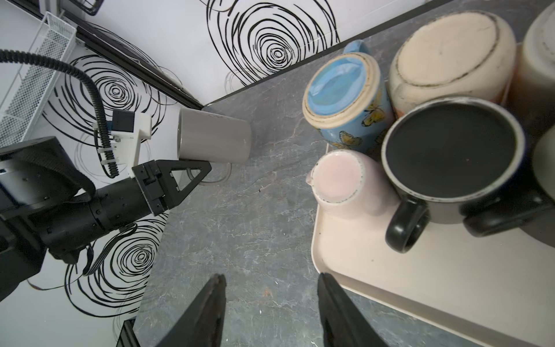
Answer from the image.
Prompt: On a mirror-reversed display of this view, which side of the black mug @ column 453, row 147 would the light blue mug @ column 347, row 110 show up on, left or right?
(a) left
(b) right
Response: (b) right

Prompt: Annotating this image, I draw a line starting at the black mug @ column 453, row 147 and ending at the gripper. Does it head right or left?
(a) left
(b) right
Response: (a) left

Prompt: Would the light blue mug @ column 347, row 110 survive a crop that discards everything to the left of the gripper?
(a) no
(b) yes
Response: (b) yes

